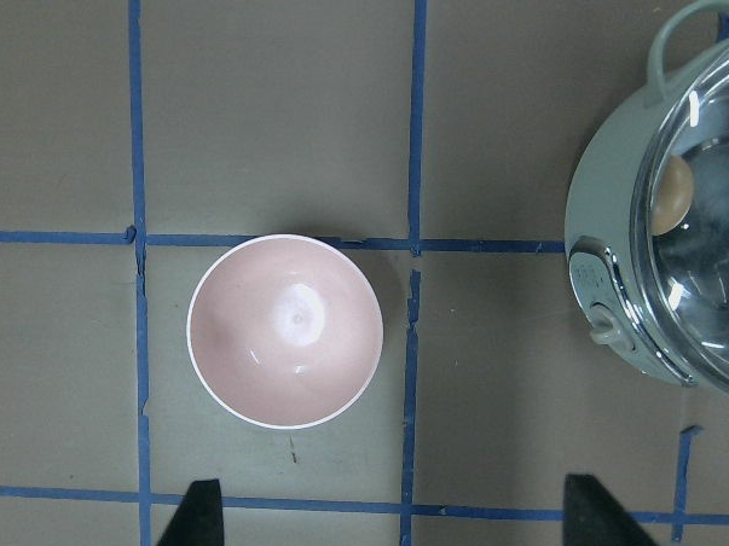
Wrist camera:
<question>Lateral offset direction of the pot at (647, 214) relative to the TCP: left or right? Reply in plain English.</question>
<answer>Easy: right.</answer>
<question>Ignoring left-right and up-down, how far ahead of the fingers along the gripper's axis is the pot (metres)? Reply in plain English.</question>
<answer>Roughly 0.194 m.</answer>
<question>Up-down offset from the TCP line to the pot, per the wrist camera (metres)? Reply in plain English.</question>
<answer>Roughly 0.085 m up.</answer>
